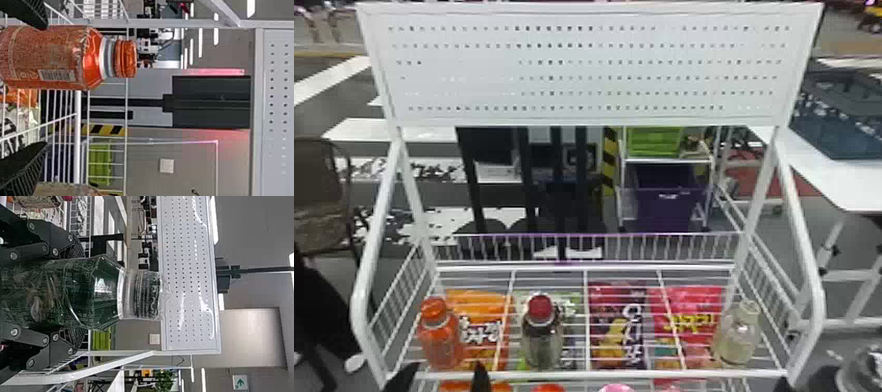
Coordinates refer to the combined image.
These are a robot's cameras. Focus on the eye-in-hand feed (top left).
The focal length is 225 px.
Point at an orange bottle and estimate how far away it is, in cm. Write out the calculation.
Position in the image: (50, 57)
Edge pixels: (64, 25), (64, 89)
Apparent size = 89 - 25 = 64 px
True size ≈ 6.2 cm
Depth = focal length * true size / apparent size = 225 * 6.2 / 64 = 21.8 cm
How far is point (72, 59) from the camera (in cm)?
19.9
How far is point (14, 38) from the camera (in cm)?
20.7
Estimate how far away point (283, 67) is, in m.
0.417
